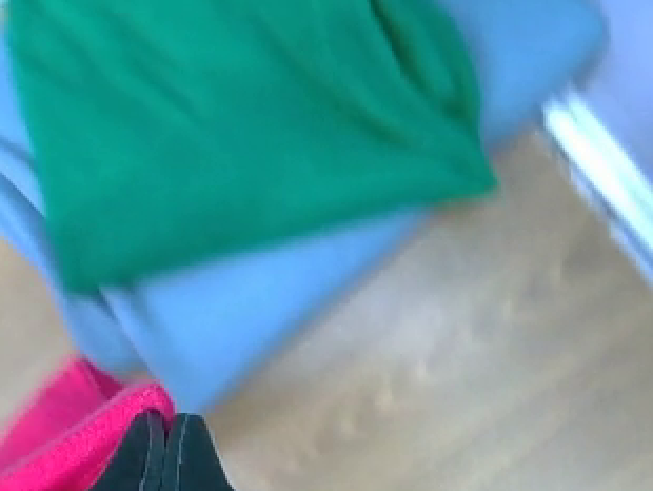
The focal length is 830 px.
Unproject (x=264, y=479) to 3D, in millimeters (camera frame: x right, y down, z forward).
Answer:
(-31, 117, 406)

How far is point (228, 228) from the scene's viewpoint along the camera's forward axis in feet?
1.20

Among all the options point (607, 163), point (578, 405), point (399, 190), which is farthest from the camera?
point (607, 163)

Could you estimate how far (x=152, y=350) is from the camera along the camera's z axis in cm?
38.4

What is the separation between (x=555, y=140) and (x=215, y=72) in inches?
6.76

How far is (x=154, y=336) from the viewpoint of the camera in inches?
15.16

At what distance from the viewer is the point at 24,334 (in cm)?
42.2

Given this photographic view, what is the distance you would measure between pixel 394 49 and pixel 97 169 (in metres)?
0.14

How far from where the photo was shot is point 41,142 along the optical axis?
36.5cm

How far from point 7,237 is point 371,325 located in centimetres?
19.3

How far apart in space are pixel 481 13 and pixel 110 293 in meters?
0.21

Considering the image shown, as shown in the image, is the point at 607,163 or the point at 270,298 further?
the point at 607,163

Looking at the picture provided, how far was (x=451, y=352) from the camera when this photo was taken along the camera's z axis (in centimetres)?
41.1

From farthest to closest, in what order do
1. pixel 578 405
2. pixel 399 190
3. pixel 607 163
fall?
1. pixel 607 163
2. pixel 578 405
3. pixel 399 190

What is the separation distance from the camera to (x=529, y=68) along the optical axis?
400mm

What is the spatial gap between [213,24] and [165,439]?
287 millimetres

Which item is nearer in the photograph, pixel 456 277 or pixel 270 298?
pixel 270 298

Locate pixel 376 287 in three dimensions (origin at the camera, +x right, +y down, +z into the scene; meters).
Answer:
(0.023, 0.022, 0.418)

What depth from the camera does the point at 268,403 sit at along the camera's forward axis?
0.41 metres

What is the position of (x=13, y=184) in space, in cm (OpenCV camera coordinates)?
(-15.8, -3.1, 40.4)

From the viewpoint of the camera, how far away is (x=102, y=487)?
0.10 m

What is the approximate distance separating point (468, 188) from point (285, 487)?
168 millimetres
